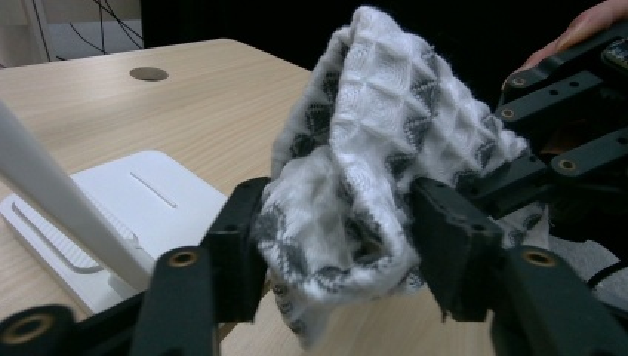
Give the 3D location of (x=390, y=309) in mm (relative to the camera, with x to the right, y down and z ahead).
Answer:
(56, 96, 236)

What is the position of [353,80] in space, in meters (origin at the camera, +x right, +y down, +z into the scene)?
(0.012, -0.030, 0.100)

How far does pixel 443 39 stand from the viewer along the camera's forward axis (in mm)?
1011

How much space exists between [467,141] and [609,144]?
0.181ft

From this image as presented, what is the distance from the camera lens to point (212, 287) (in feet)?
0.201

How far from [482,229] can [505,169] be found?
5.9 cm

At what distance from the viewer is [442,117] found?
0.108m

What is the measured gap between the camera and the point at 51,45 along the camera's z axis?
138.4 cm

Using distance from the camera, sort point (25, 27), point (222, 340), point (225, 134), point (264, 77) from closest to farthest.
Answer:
point (222, 340)
point (225, 134)
point (264, 77)
point (25, 27)

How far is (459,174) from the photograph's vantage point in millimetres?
114

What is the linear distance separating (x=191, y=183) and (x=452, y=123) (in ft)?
0.740

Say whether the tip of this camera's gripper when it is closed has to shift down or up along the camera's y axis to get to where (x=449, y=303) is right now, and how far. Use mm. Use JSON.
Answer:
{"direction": "down", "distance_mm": 22}

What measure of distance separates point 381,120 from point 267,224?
4.8 centimetres

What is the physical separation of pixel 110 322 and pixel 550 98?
173mm

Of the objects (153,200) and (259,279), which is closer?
(259,279)

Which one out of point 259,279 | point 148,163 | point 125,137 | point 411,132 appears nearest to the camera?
point 259,279

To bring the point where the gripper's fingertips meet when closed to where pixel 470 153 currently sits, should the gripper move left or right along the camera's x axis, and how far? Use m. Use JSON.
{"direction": "right", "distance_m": 0.046}

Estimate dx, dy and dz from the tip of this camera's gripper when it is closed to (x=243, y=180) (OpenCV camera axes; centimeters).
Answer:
(-7.8, -0.6, 20.2)

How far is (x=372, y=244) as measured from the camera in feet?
0.258

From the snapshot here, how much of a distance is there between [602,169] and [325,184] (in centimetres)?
10.3

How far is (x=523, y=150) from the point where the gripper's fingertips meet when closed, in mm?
72

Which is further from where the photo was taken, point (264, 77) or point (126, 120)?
point (264, 77)

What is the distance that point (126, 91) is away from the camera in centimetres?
40.1

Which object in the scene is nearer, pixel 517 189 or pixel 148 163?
pixel 517 189

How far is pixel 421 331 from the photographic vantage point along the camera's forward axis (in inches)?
8.98

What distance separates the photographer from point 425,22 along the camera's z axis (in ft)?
3.329

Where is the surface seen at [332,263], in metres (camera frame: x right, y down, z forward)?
(0.005, 0.024, 0.091)
